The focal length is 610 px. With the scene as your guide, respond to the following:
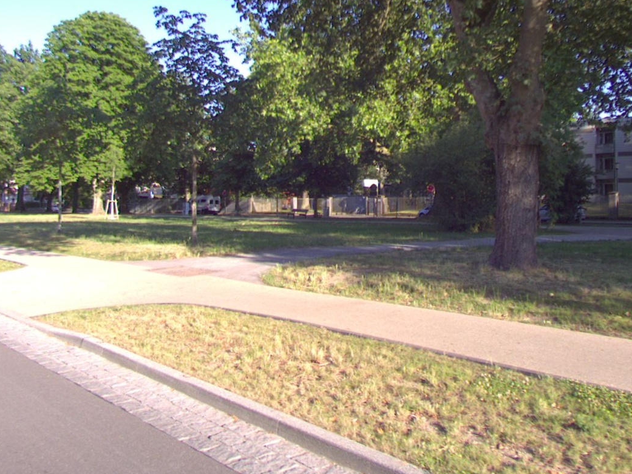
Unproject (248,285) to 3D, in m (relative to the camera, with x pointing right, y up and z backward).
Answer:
(-1.13, -0.77, -10.19)

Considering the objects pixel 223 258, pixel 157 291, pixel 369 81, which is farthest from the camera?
pixel 223 258

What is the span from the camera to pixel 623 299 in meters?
7.05

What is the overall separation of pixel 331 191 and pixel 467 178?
2525 cm

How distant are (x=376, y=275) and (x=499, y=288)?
217cm

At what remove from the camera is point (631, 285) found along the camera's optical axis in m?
7.81

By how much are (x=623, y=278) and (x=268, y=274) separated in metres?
5.93

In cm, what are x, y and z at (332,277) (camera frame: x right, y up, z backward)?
(28, -63, -1005)

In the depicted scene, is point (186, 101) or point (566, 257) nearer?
point (566, 257)

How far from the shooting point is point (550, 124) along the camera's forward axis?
28.2 ft

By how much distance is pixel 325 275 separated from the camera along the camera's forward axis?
1018 cm

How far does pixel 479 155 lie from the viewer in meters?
21.0

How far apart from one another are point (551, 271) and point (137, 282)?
6.93 m

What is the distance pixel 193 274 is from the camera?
11790 millimetres

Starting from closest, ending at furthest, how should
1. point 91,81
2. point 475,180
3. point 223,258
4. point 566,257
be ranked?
point 566,257 → point 223,258 → point 475,180 → point 91,81

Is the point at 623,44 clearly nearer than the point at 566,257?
Yes

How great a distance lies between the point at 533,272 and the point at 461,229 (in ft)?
45.7

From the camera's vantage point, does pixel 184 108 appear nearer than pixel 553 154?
No

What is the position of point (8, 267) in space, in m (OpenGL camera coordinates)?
(-6.98, -0.66, -13.95)

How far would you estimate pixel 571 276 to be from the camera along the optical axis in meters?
8.44

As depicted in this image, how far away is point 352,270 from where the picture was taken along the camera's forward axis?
33.8 feet

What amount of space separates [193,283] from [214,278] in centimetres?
58

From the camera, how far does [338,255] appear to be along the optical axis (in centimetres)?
1417
